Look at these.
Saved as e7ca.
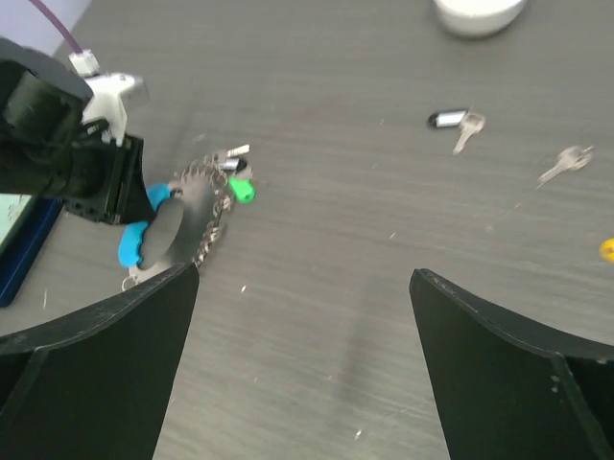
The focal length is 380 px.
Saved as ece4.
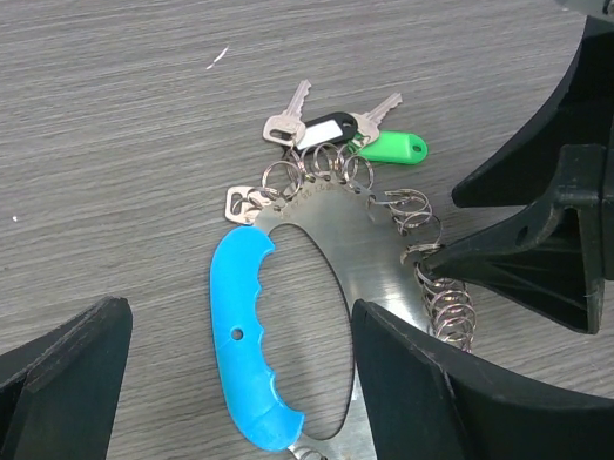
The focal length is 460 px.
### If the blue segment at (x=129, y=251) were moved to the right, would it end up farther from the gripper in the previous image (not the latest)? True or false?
False.

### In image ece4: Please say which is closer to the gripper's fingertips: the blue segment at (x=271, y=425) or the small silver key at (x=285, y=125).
The blue segment.

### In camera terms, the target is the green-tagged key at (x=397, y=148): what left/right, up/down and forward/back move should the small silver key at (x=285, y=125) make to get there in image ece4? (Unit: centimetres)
6.7 centimeters to the right / 1.5 centimeters down / 0.3 centimeters back.

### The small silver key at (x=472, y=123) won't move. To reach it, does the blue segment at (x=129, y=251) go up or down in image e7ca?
Up.

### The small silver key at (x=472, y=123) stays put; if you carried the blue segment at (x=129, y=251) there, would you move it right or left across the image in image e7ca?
Right.

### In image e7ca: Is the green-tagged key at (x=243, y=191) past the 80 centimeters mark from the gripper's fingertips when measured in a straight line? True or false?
False.

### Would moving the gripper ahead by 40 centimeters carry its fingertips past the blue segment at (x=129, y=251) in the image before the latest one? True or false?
True.

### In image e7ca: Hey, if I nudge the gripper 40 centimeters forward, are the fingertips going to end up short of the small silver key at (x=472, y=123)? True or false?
False.

